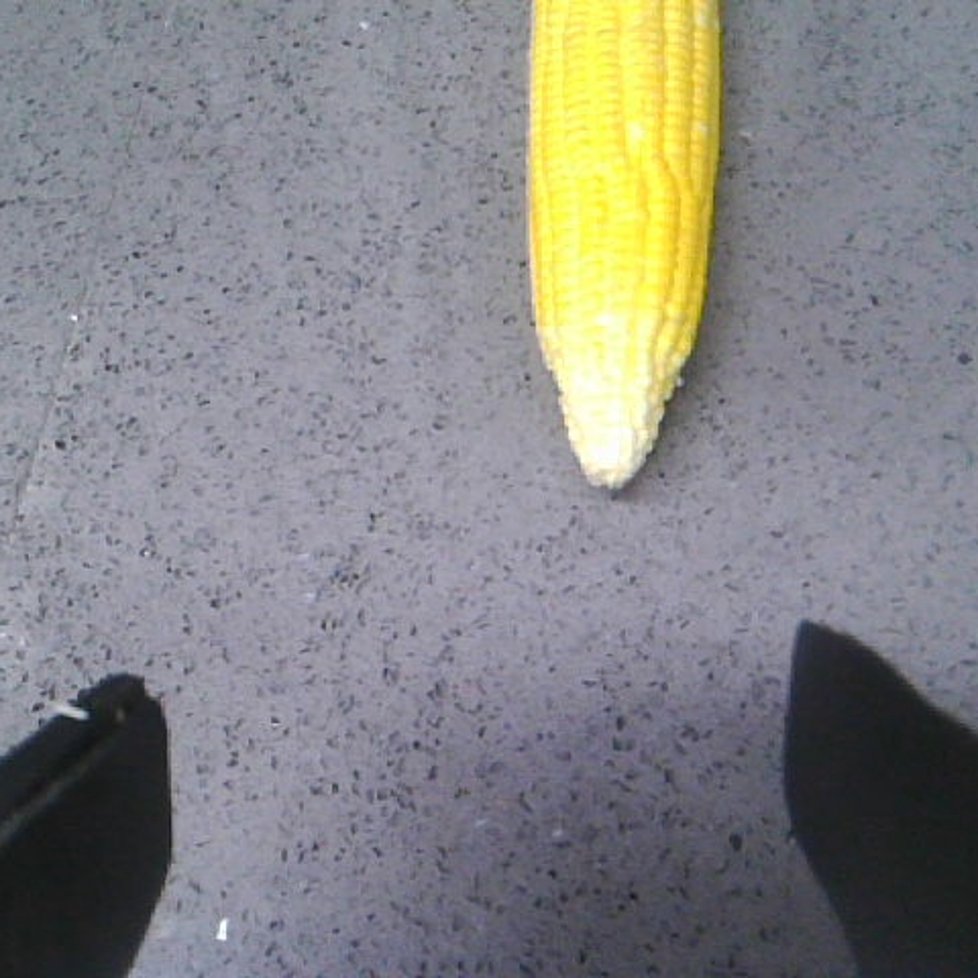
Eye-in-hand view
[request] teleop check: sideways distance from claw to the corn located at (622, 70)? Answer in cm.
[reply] right by 3.5 cm
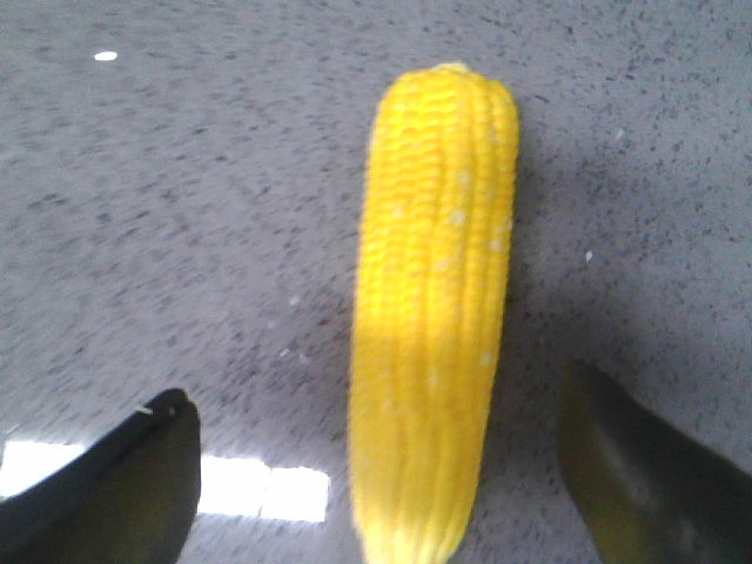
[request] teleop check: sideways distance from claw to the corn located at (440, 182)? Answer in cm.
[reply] right by 1.7 cm
